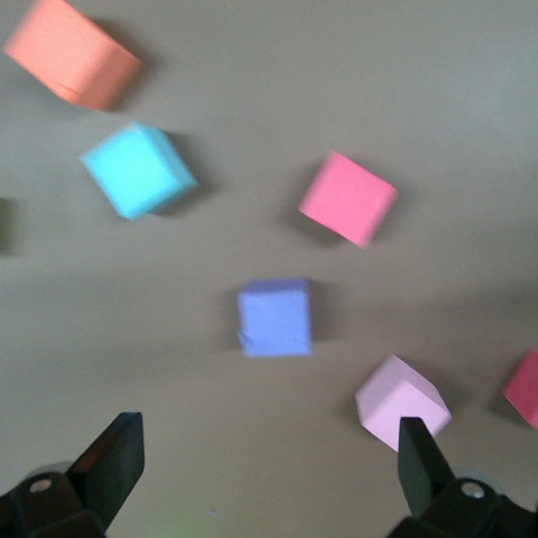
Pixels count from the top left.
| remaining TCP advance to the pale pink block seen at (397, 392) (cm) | 24.1 |
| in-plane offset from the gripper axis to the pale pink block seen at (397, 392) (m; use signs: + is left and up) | [-0.102, -0.072] |
